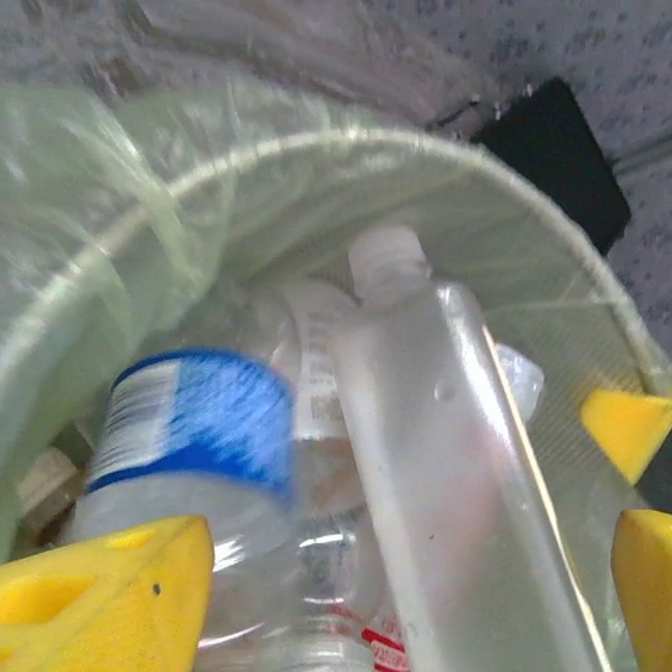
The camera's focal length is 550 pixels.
> Would a straight-line move of 2 inches from the gripper's fingertips be enough to reach the frosted cream-labelled bottle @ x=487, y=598? Return a boolean.
false
> From the frosted cream-labelled bottle, which vertical direction in the image leads to the blue label? Say up or down.
up
> with the frosted cream-labelled bottle as reference, is the bin @ x=98, y=217 up or down in the image
up
